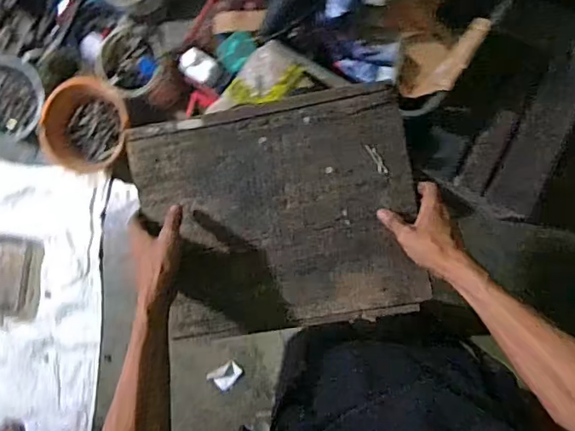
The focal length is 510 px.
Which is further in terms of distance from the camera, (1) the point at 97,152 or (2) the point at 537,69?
(1) the point at 97,152

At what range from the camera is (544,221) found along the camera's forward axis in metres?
1.208

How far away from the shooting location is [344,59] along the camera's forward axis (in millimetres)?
1174

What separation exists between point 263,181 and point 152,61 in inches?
32.83

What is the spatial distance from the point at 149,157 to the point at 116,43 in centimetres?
84.1

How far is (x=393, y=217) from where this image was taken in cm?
60.5

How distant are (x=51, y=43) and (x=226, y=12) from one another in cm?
51.3

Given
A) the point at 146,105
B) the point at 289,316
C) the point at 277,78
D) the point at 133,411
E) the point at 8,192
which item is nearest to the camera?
the point at 133,411

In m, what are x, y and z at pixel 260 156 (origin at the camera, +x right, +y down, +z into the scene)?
(-0.035, -0.076, 0.653)

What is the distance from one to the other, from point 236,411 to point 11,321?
28.14 inches

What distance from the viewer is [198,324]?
663mm

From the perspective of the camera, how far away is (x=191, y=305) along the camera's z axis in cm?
66.2

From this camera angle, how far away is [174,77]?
55.11 inches

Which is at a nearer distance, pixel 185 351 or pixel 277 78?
pixel 277 78

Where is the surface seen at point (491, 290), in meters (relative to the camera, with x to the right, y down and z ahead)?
(0.201, 0.074, 0.505)

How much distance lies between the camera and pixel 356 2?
0.995 m

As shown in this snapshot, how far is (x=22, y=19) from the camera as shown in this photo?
1471mm

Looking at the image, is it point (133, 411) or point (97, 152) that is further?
point (97, 152)

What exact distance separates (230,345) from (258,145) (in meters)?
0.908

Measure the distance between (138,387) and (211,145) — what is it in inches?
12.12

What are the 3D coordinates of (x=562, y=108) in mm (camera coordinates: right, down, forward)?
(627, -244, 1170)

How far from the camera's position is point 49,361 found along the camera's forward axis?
4.878ft

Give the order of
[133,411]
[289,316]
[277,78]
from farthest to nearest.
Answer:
[277,78]
[289,316]
[133,411]
